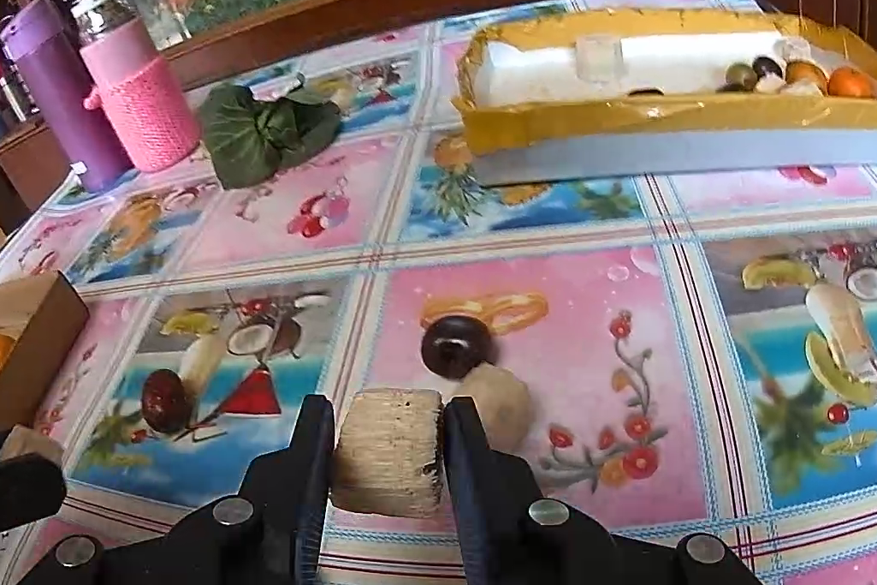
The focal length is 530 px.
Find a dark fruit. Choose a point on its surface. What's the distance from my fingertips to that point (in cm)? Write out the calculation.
Where the fingertips would meet: pixel (386, 418), depth ≈ 12.9 cm
Dark fruit: pixel (454, 345), depth ≈ 18.7 cm
Forward = object depth - fingertip depth = 18.7 - 12.9 = 5.8 cm
Right of the fingertips ≈ 2.5 cm
Down from the fingertips ≈ -1.0 cm
Straight-line distance = sqrt(forward^2 + right^2 + down^2) = sqrt(5.8^2 + 2.5^2 + (-1.0)^2) = 6.4 cm
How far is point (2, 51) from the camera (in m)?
1.394
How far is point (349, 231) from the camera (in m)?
0.292
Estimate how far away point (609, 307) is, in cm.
19.8
